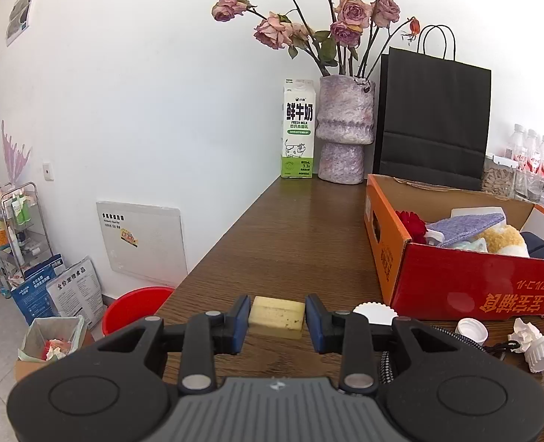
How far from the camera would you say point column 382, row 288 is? ~236 millimeters
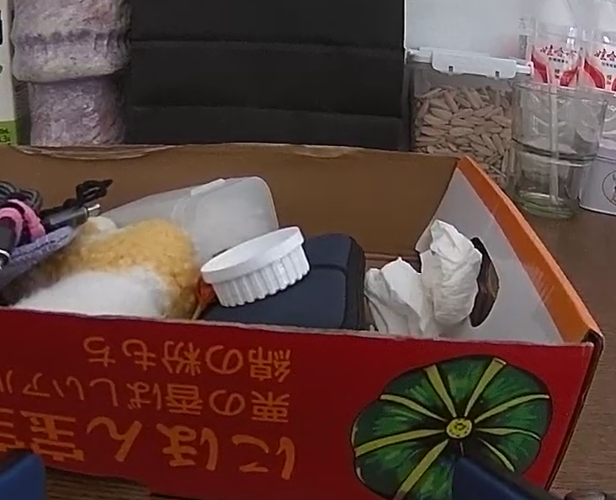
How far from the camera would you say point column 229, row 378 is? ~170 millimeters
